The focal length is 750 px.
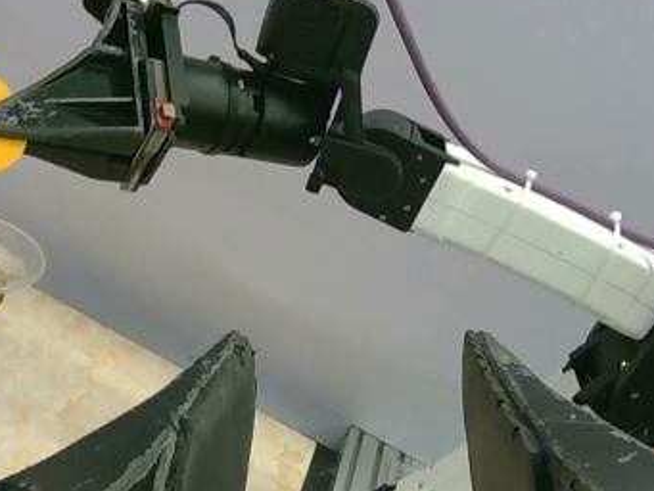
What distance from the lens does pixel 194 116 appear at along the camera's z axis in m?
0.45

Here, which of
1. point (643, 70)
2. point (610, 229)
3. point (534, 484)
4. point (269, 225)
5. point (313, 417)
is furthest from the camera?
point (313, 417)

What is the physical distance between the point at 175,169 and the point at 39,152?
1.570 feet

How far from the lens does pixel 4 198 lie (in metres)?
0.94

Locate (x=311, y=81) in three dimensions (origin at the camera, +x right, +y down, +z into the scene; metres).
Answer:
(-0.009, -0.102, 0.469)

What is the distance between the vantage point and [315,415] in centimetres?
96.5

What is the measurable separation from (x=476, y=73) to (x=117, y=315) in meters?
0.53

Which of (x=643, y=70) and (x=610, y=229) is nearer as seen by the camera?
(x=610, y=229)

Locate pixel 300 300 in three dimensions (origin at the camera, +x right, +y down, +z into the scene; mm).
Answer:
(-32, 66, 913)

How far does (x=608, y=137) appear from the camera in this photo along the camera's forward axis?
0.77 metres

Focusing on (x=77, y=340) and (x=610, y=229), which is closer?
(x=610, y=229)

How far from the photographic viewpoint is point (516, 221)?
0.48 m

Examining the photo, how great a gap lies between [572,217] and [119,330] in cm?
64.2

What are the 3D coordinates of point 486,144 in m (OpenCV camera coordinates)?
(0.171, -0.108, 0.801)

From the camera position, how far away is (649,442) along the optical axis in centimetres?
50.2

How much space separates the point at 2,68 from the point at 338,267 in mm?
456

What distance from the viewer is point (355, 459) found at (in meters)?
0.91

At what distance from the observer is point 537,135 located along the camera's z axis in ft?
2.58

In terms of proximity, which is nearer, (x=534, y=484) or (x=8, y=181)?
(x=534, y=484)

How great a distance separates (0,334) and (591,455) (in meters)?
0.82

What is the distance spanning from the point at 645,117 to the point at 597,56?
3.22 inches

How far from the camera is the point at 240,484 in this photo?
0.433ft

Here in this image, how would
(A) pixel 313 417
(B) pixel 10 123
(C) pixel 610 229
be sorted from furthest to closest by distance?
(A) pixel 313 417, (C) pixel 610 229, (B) pixel 10 123
